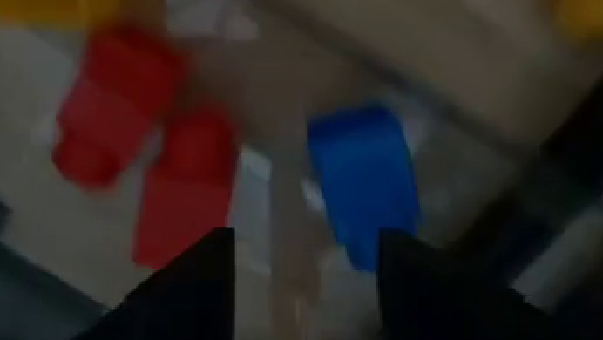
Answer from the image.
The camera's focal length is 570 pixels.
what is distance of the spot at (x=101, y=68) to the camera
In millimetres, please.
Approx. 186 mm
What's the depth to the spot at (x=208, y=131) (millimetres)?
Approx. 198 mm
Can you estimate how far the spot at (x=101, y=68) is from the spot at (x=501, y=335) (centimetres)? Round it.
Approx. 16 cm
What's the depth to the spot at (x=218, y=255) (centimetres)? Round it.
Approx. 9 cm
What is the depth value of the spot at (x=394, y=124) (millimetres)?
Approx. 197 mm
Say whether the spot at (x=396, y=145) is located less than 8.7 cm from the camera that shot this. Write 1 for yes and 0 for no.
0
